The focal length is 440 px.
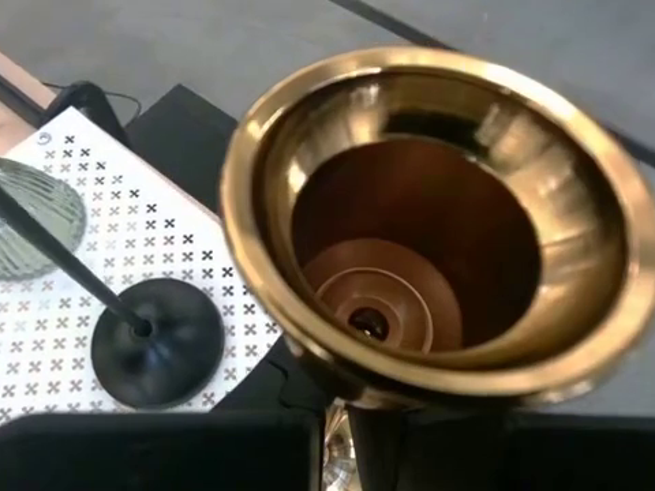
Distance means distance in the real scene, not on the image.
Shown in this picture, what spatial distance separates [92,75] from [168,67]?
283mm

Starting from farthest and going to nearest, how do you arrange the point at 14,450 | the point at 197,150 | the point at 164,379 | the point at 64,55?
the point at 64,55
the point at 197,150
the point at 164,379
the point at 14,450

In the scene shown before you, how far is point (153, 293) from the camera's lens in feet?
0.728

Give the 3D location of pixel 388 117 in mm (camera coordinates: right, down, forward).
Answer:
(13, -28, 97)

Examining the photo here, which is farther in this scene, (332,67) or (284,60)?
(284,60)

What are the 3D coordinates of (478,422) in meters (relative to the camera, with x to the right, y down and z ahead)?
(0.014, 0.016, 0.042)

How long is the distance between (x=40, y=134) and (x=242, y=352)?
20.0 cm

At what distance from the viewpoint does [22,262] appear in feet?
0.753

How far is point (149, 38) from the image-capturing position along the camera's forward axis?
1690mm

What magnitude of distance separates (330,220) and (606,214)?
5.4 cm

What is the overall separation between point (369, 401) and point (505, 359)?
0.021 metres

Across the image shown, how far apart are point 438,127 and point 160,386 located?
17.4cm

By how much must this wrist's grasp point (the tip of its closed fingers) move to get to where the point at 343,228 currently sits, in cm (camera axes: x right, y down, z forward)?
(0.2, -2.3, 0.0)

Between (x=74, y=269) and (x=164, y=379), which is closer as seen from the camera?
(x=74, y=269)

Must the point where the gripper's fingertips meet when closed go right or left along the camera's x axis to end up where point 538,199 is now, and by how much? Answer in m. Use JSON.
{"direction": "right", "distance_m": 0.041}

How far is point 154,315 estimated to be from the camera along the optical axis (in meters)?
0.211

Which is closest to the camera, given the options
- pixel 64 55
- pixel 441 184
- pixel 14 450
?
pixel 14 450

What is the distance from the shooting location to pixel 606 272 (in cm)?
7.8

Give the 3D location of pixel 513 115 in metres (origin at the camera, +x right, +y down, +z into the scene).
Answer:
(0.038, -0.026, 0.093)

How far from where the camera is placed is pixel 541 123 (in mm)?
91

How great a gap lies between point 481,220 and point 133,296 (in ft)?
0.594

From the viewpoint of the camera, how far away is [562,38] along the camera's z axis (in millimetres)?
1865

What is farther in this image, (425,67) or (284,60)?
(284,60)

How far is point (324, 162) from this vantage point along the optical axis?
9.6cm

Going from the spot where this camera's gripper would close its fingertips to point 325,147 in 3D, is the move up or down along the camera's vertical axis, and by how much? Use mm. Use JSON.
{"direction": "up", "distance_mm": 39}

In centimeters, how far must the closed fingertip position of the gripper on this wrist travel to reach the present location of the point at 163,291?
14.5

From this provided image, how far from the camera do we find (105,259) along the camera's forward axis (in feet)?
0.808
